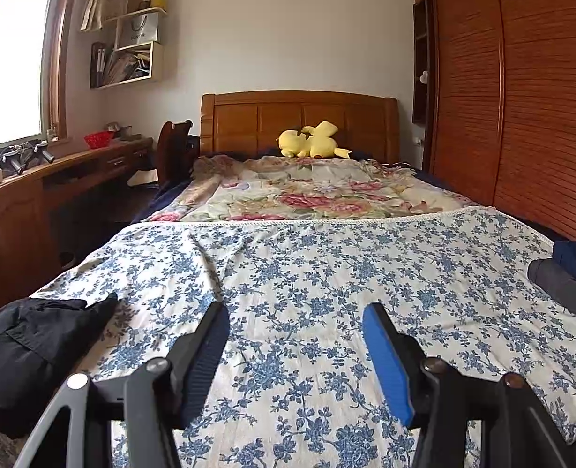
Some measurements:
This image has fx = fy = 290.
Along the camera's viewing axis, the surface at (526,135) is 33.4 inches out.
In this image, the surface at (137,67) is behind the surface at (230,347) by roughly 48.0 inches.
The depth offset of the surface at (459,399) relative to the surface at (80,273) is -21.4 inches.
